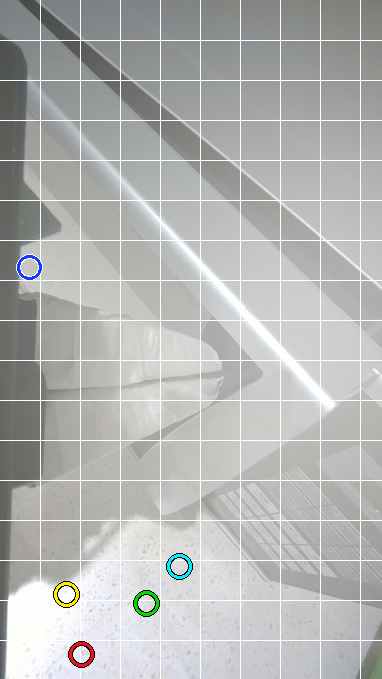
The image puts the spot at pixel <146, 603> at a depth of 28 cm.
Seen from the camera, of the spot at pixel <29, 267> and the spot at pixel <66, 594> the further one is the spot at pixel <29, 267>.
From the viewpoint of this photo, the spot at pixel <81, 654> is 26 cm away.
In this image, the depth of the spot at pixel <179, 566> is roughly 30 cm.
